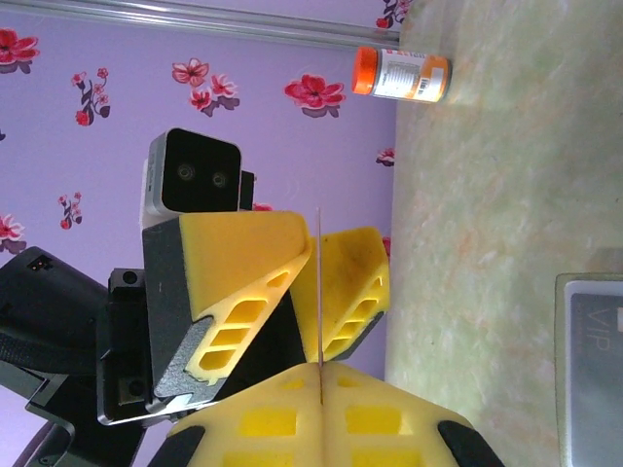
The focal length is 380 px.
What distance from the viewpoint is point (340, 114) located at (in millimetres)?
741

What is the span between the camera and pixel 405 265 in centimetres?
54.7

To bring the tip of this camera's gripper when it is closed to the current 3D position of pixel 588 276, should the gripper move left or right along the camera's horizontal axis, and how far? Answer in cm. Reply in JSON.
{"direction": "right", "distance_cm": 13.6}

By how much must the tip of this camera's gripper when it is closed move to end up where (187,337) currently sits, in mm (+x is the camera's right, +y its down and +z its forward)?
(-37, -8, 13)

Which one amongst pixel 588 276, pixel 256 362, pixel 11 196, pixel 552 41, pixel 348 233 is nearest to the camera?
pixel 348 233

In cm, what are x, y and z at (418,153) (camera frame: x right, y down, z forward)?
(14.6, -11.4, 53.2)

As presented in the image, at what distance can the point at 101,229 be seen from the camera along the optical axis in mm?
680

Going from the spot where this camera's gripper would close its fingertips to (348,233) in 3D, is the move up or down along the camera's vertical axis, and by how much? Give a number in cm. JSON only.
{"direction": "up", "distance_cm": 3.7}

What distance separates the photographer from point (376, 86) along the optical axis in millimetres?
439

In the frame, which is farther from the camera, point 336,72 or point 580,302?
point 336,72

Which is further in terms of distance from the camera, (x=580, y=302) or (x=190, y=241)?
(x=580, y=302)

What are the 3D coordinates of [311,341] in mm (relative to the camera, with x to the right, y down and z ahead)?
(-1, 43, 153)

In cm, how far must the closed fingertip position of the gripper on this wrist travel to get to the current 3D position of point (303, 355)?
7.0

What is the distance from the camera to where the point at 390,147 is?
74.3 centimetres

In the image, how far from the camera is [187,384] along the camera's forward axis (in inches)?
4.87

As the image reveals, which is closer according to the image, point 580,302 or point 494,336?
point 580,302

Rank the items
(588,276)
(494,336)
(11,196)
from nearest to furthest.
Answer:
(588,276) → (494,336) → (11,196)

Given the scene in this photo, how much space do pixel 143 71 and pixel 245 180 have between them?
64.7 cm

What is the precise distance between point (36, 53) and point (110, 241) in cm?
37.9

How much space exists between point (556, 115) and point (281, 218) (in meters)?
0.242

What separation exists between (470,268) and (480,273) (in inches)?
0.76

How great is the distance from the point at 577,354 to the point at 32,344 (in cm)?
27.6

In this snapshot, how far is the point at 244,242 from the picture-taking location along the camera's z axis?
10.9cm

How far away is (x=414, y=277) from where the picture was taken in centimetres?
50.7

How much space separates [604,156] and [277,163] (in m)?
0.566

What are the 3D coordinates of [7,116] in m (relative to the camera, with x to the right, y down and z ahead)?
(-0.557, -0.214, 0.681)

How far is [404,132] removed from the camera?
0.604m
